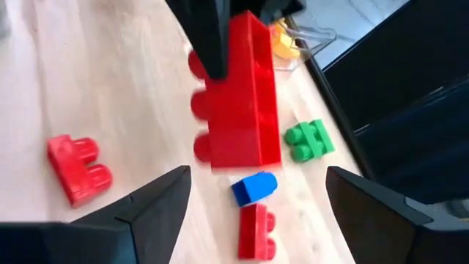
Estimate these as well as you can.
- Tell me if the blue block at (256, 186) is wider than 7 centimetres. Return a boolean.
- False
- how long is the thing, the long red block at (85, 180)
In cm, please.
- Looks like 6.4 centimetres.
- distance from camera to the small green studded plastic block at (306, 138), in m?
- Around 0.399 metres.
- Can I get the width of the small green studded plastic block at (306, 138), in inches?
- Around 2.8 inches across.
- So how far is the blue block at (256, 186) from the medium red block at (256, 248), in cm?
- Looks like 7.2 centimetres.
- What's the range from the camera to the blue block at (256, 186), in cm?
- Somewhere near 30.4 centimetres.
